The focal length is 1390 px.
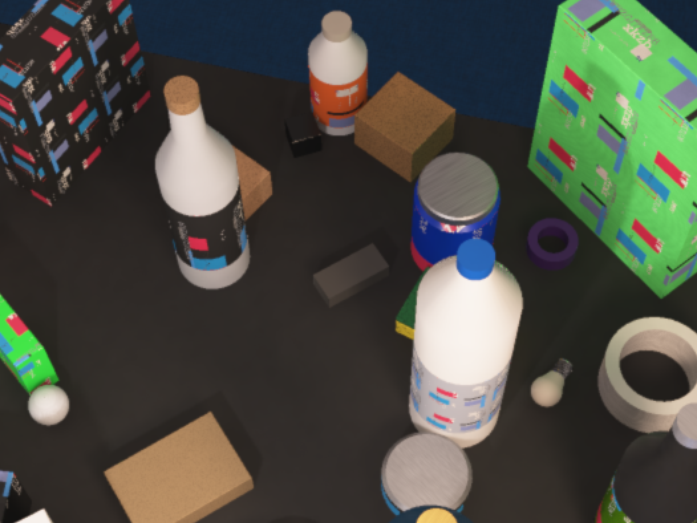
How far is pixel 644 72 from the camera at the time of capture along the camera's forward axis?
123.3 centimetres

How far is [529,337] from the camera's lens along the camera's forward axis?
141.4 cm

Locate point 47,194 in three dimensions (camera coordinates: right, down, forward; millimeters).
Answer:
(-321, -71, 1470)

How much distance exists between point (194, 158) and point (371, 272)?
259 mm

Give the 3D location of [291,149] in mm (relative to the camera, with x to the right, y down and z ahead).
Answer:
(-62, -123, 1520)

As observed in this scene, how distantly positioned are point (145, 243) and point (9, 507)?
0.336 meters

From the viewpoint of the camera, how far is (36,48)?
135.0 centimetres

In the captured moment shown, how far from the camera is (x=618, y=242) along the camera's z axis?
56.64 inches

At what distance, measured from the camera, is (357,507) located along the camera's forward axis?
133.0 cm

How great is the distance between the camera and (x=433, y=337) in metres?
1.167

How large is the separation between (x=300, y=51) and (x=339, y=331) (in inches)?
46.86

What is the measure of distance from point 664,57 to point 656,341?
0.299 metres

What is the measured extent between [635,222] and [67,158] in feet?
1.939

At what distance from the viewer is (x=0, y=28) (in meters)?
1.610

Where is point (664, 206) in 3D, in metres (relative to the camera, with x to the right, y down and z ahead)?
(0.296, -0.052, 1.321)

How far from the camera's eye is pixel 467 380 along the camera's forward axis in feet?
3.980

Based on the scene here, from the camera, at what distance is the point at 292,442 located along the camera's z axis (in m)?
1.362
